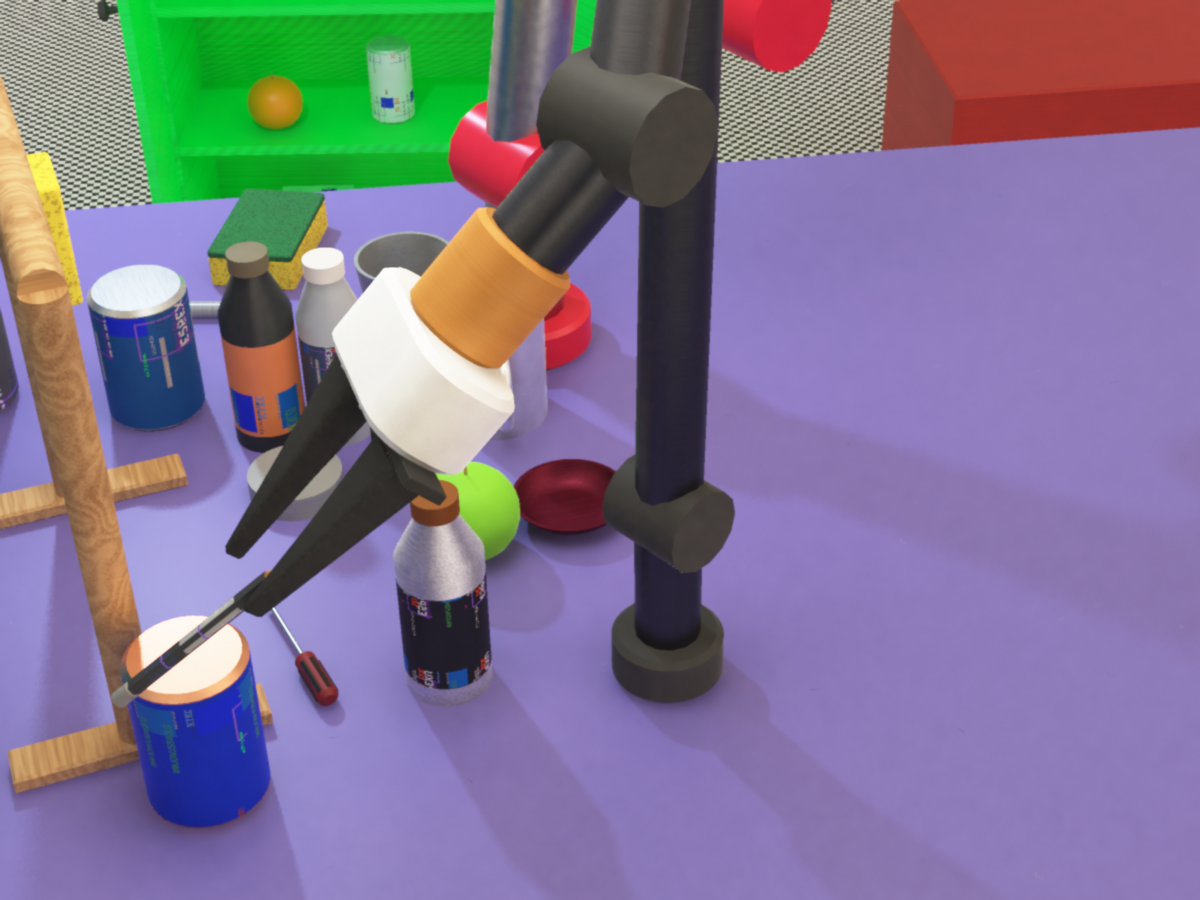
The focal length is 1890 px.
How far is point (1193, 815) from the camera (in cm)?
112.3
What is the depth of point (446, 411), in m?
0.836
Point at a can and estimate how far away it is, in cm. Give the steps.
Pixel: (146, 347)
Edges: (131, 266), (163, 429)
Apparent size = sqrt((163 - 131)**2 + (429 - 266)**2) = 166 px
Real size ~ 12.6 cm
Distance from the camera = focal length * real size / apparent size = 1890 * 12.6 / 166 = 143.5 cm
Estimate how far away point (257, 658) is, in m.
1.246
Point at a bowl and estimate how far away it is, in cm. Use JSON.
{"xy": [564, 495], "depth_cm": 137.7}
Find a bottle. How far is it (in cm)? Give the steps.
Pixel: (443, 604)
Edges: (397, 597), (486, 589)
Apparent size = sqrt((486 - 397)**2 + (597 - 589)**2) = 89 px
Real size ~ 5.6 cm
Distance from the camera = focal length * real size / apparent size = 1890 * 5.6 / 89 = 118.9 cm
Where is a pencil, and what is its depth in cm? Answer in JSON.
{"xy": [186, 645], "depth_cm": 92.8}
